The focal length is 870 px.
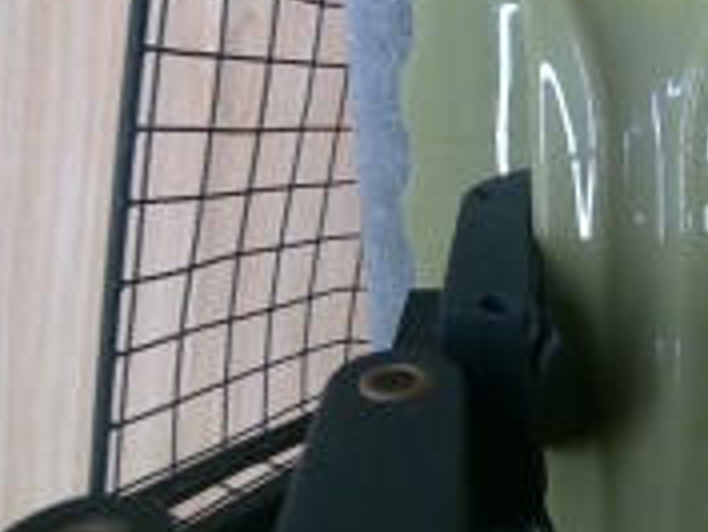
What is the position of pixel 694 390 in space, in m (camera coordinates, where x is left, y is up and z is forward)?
(-0.034, -0.013, 0.083)

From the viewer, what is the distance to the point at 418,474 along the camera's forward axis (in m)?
0.063

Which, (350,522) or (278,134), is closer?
(350,522)

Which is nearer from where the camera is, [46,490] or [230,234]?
[230,234]

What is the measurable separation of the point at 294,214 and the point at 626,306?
15.3cm

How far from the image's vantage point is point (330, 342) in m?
0.228

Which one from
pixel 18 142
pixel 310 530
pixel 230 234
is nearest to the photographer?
pixel 310 530

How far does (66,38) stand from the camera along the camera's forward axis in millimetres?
281

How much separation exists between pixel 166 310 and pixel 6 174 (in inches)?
3.16

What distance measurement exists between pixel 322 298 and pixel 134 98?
0.094m

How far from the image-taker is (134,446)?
286 mm

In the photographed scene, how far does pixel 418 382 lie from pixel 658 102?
3.6cm

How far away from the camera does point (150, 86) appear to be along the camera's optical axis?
259 millimetres

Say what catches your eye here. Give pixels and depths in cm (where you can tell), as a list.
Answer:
- scrubber (650, 18): 8.1 cm
- basket mesh (246, 118)

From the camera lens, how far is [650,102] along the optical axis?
81mm

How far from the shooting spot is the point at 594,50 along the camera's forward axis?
0.268ft

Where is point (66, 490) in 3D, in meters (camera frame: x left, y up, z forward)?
(0.089, -0.071, 0.310)

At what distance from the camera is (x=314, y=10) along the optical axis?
0.218m
